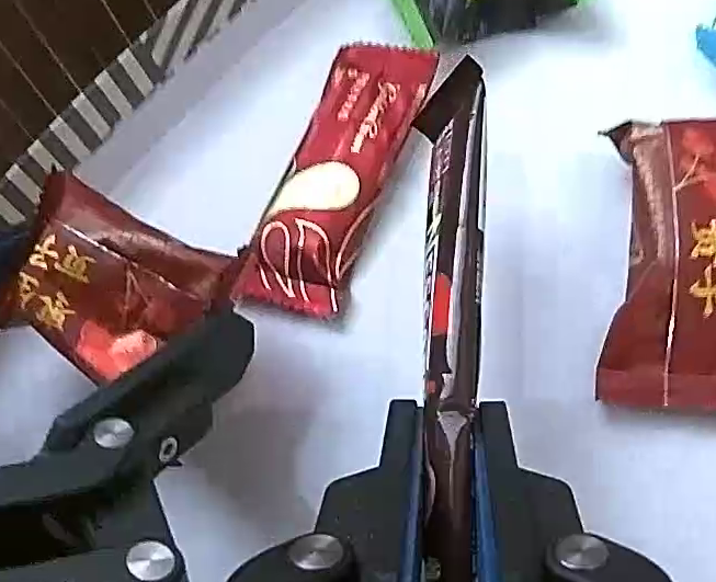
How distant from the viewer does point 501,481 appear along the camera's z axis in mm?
96

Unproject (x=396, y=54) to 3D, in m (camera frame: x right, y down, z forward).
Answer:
(0.011, -0.071, 0.195)

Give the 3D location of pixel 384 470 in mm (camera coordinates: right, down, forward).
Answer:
(4, 27, 101)

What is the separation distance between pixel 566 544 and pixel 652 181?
9.4 centimetres

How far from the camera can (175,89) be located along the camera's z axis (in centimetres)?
21.7

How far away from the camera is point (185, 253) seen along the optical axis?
15.2 cm

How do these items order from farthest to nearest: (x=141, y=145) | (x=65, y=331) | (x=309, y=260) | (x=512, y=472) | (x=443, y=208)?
1. (x=141, y=145)
2. (x=309, y=260)
3. (x=65, y=331)
4. (x=443, y=208)
5. (x=512, y=472)

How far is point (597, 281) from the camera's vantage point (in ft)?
0.519

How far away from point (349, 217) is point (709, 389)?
0.327ft

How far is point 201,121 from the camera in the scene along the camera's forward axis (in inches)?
8.79

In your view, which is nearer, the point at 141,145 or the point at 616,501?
the point at 616,501

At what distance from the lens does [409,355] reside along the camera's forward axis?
0.164 metres

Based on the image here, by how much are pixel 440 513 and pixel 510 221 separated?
0.092m

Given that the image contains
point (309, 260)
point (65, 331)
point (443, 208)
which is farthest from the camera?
point (309, 260)

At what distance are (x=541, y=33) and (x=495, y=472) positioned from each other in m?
0.156

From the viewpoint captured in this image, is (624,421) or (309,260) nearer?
(624,421)

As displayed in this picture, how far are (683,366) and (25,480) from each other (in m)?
0.132

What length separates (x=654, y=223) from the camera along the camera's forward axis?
5.50 inches

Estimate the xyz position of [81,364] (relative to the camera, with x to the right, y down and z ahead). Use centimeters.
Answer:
(-6.5, 1.8, 14.8)

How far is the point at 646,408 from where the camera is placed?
14.1 cm

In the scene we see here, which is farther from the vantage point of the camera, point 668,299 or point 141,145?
point 141,145

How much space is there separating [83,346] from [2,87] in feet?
0.942

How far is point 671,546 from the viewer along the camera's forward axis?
4.96 inches
